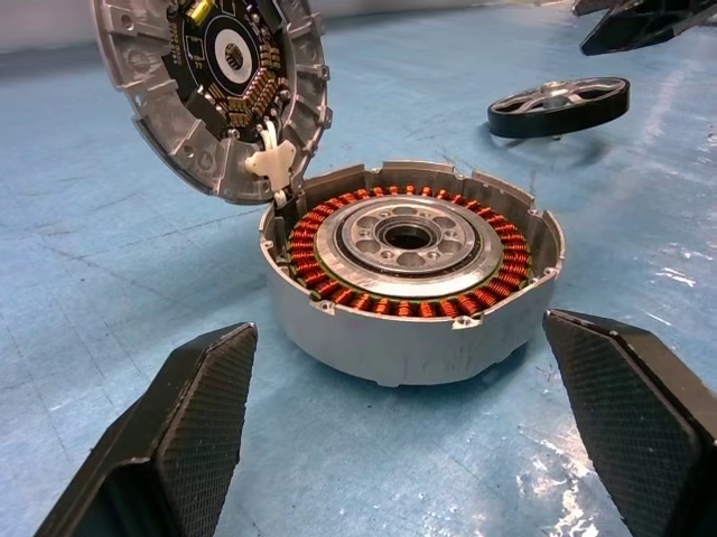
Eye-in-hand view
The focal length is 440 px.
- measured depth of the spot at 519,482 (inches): 4
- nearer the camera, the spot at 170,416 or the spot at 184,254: spot at 170,416
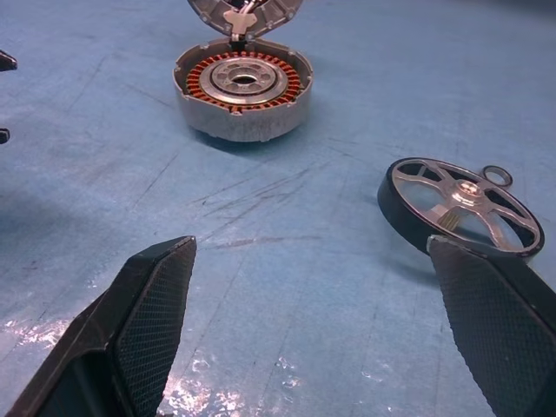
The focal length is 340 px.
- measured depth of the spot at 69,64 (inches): 12
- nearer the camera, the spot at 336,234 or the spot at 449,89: spot at 336,234
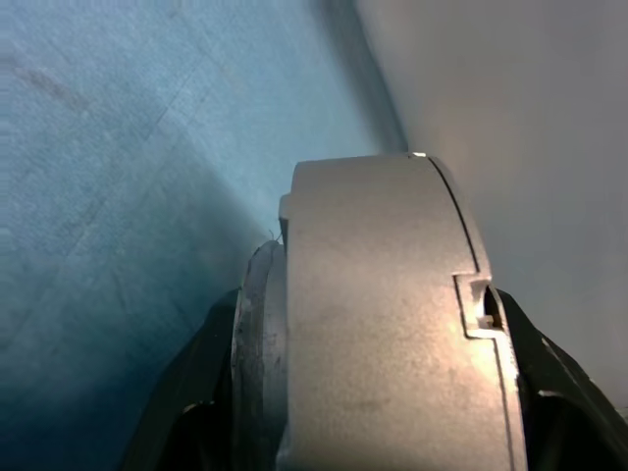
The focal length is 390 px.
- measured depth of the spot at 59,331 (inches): 3
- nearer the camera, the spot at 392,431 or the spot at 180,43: spot at 392,431
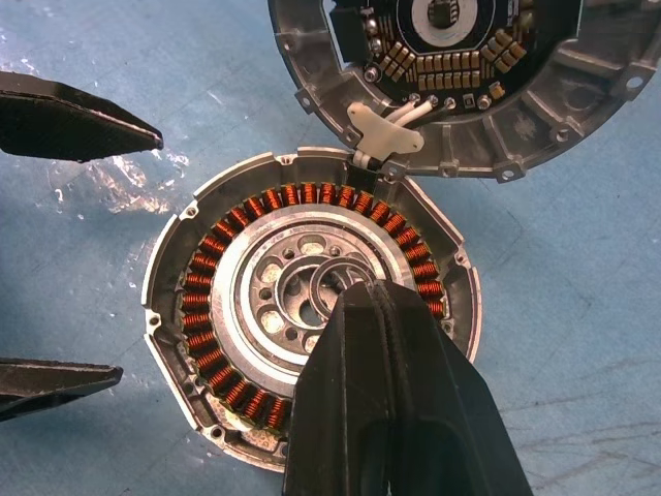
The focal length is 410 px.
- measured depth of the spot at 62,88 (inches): 5
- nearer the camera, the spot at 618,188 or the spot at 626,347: spot at 626,347
